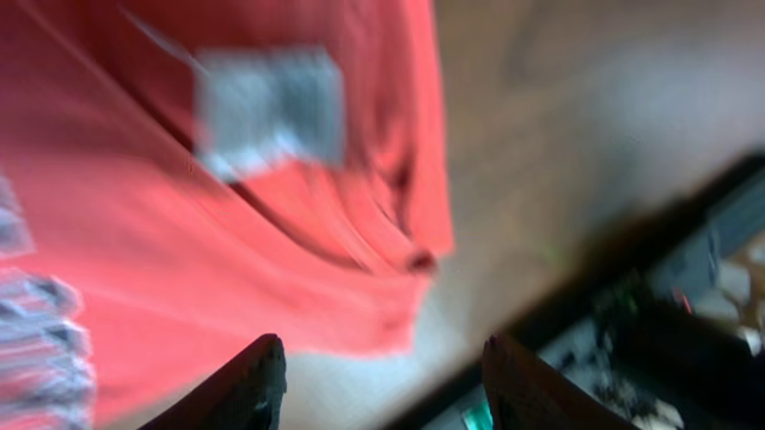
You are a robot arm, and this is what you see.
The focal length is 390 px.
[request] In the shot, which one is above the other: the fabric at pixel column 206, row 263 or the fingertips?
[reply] The fabric at pixel column 206, row 263
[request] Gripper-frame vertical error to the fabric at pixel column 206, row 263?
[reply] 2.8 cm down
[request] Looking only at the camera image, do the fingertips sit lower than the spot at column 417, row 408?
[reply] No
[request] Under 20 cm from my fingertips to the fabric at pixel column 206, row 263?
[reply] Yes
